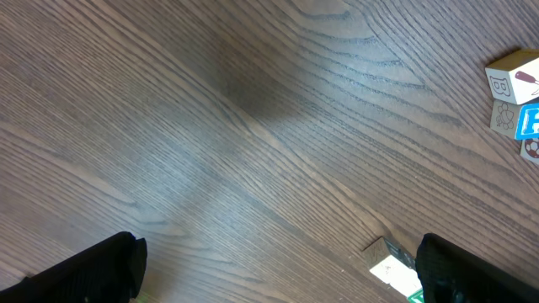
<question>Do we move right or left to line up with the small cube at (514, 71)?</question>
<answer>right</answer>
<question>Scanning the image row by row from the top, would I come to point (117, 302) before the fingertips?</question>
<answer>no</answer>
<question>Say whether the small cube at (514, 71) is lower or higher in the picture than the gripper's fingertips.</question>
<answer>higher</answer>
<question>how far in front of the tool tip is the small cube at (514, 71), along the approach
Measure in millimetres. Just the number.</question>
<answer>142</answer>
